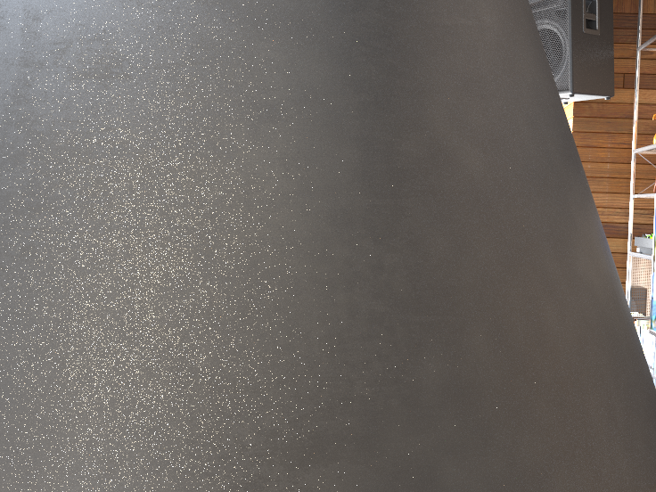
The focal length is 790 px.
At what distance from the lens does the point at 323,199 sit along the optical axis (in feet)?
1.95

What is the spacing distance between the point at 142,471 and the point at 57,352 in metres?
0.10

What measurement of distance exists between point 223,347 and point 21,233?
163 millimetres

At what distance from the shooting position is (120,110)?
1.92 ft

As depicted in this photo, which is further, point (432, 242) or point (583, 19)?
point (583, 19)

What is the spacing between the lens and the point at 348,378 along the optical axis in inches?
22.0

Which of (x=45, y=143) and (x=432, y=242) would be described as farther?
(x=432, y=242)

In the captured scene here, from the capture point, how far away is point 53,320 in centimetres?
54

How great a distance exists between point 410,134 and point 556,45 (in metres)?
3.72

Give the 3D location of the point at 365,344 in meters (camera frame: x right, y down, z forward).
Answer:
(0.03, 0.07, 0.57)

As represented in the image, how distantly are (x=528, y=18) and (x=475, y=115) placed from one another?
229 mm

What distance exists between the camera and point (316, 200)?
59 cm

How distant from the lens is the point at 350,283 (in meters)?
0.58

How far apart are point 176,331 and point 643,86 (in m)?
4.61

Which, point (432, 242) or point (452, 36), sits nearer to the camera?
point (432, 242)

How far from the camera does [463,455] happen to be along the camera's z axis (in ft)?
1.90

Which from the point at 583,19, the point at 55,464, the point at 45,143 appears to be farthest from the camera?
the point at 583,19

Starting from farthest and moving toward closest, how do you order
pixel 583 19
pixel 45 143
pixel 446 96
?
1. pixel 583 19
2. pixel 446 96
3. pixel 45 143

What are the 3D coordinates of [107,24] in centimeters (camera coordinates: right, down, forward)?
(-17, -17, 61)

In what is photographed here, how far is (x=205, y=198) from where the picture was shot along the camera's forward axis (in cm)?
57

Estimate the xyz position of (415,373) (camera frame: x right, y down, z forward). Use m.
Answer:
(0.06, 0.09, 0.58)

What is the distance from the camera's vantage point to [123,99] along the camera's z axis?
59 centimetres

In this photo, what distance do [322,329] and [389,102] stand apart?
200 millimetres
